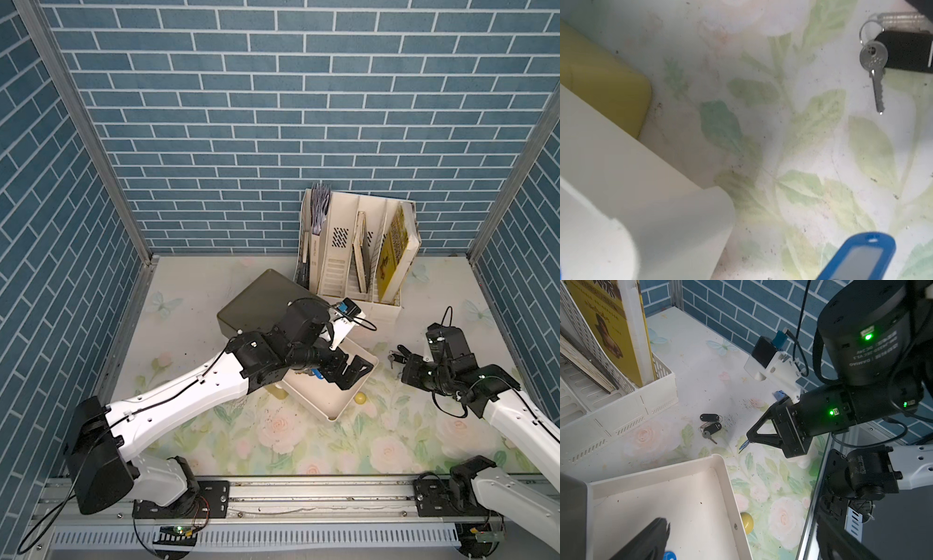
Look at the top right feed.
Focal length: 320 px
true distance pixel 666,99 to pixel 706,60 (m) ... 0.051
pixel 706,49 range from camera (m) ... 0.267
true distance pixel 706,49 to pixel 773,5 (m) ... 0.066
